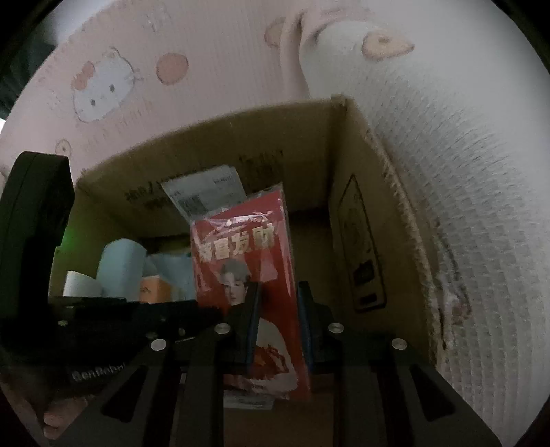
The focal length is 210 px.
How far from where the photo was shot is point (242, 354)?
0.234 ft

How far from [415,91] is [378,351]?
0.493 feet

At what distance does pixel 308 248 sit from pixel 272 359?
17.3cm

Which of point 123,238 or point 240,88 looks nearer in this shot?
point 123,238

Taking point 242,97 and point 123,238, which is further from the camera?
point 242,97

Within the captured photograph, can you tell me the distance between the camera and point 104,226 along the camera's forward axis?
0.684 feet

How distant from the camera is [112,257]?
18.0 cm

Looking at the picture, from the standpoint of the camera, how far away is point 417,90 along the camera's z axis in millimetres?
92

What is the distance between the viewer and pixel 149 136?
0.358 metres

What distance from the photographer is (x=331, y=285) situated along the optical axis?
25.0cm

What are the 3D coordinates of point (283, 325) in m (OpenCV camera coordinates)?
(0.005, 0.058, 0.119)

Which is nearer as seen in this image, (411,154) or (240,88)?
(411,154)

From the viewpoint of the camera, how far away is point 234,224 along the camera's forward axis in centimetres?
15.9

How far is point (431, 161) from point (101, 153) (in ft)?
1.889

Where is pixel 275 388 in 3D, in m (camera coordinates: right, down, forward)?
(0.000, 0.100, 0.106)

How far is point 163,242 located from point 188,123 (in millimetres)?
245

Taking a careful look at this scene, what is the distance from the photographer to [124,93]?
27.5cm
